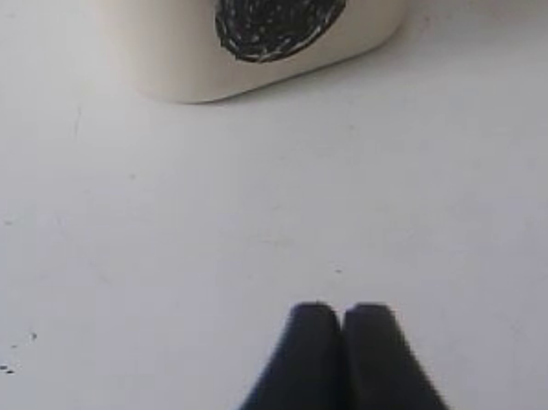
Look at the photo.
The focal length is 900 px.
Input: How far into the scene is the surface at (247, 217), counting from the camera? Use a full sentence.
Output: The photo places the surface at (247, 217) at a depth of 37.0 centimeters.
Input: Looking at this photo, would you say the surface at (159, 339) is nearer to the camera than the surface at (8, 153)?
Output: Yes.
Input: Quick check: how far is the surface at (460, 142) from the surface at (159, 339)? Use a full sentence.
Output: The 3D distance between the surface at (460, 142) and the surface at (159, 339) comes to 15.8 centimeters.
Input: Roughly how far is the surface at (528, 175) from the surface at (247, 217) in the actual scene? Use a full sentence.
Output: The real-world distance between the surface at (528, 175) and the surface at (247, 217) is approximately 11.8 centimeters.
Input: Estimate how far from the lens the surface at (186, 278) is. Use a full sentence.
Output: In this image, the depth of the surface at (186, 278) is roughly 34.7 centimeters.
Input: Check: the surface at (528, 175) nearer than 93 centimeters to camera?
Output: Yes.
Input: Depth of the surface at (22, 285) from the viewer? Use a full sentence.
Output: In this image, the depth of the surface at (22, 285) is roughly 35.5 centimeters.
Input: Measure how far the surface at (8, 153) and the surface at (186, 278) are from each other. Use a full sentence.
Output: Measured in 3D, the distance from the surface at (8, 153) to the surface at (186, 278) is 12.8 centimeters.
